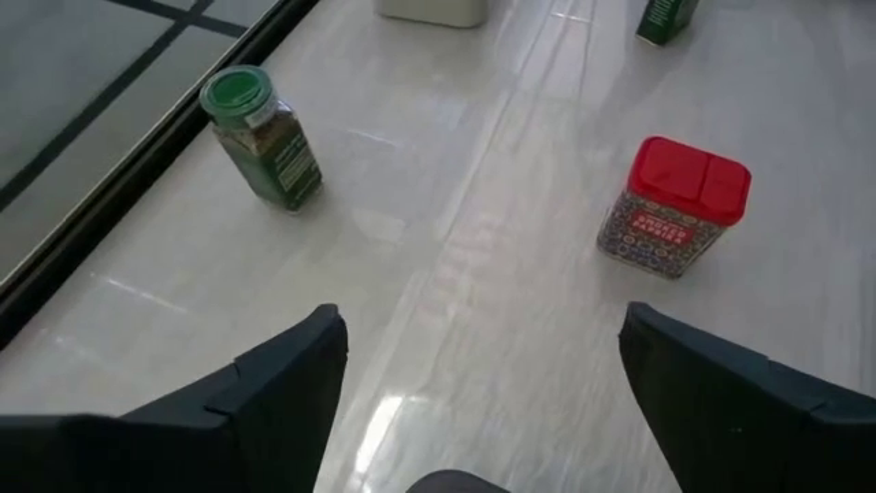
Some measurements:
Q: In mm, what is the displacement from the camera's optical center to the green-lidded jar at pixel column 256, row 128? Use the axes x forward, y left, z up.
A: (293, 123, 82)
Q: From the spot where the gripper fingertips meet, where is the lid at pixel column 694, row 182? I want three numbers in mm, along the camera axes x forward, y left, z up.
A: (153, -140, 60)
